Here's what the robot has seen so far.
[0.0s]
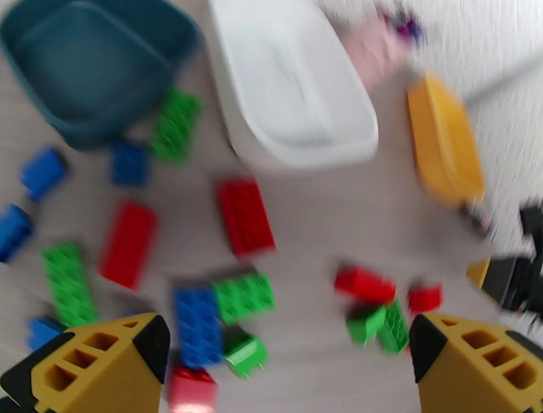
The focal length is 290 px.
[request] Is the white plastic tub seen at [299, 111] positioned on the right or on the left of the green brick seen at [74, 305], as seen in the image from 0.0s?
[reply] Right
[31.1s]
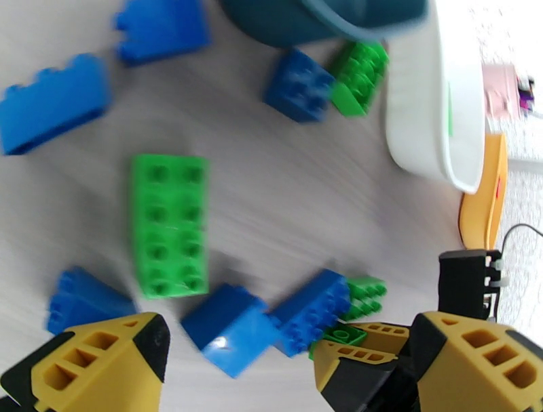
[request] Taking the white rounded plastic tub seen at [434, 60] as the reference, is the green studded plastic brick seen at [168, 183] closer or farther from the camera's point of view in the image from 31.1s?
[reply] Closer
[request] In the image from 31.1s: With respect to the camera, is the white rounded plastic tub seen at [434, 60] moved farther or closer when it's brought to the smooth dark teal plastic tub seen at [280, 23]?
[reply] Closer
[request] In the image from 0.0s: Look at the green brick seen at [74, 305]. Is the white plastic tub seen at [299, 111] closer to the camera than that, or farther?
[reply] Farther
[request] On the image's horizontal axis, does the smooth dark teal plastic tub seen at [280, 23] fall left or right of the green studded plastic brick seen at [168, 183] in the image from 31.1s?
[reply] Right
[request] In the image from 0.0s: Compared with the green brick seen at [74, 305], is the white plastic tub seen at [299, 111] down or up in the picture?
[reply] Up
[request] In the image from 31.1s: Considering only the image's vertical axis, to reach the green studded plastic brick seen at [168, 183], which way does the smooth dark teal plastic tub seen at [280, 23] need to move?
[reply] Down
